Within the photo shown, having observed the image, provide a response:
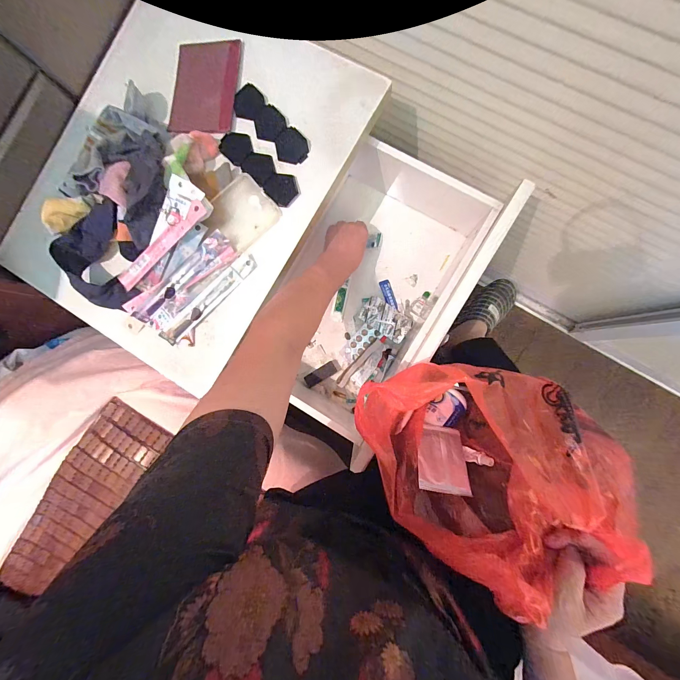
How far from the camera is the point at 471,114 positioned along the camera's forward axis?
0.490m

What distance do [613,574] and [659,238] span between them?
521 mm

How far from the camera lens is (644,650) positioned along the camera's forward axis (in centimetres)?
96.7

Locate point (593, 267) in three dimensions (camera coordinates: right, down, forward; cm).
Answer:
(57.5, -16.4, 65.9)

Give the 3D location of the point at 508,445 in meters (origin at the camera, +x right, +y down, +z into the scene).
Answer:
(0.192, 0.120, 0.330)

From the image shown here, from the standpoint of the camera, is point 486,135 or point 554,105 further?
point 486,135

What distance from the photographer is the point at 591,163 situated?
1.422 ft

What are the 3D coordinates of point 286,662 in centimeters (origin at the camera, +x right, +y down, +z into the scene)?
(-2.9, 17.4, 15.7)

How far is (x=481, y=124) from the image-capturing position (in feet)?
1.622

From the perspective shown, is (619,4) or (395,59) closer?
(619,4)

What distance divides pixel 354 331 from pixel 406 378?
0.749ft

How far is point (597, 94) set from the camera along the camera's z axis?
36.4cm

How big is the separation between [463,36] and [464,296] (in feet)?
1.179

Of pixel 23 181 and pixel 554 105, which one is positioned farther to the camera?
pixel 23 181

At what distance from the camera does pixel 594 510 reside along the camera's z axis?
28.5 centimetres

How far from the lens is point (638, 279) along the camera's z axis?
61.7 centimetres

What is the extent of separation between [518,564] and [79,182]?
0.734 metres

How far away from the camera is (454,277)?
0.471m

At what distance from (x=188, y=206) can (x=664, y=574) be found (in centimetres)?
160.6

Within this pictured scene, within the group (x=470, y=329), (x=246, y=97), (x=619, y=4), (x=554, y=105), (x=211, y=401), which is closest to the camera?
(x=211, y=401)

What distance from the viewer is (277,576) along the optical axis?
17.6 centimetres

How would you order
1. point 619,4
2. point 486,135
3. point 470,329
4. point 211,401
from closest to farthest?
point 211,401 < point 619,4 < point 486,135 < point 470,329

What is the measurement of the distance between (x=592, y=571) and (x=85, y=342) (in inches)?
33.29
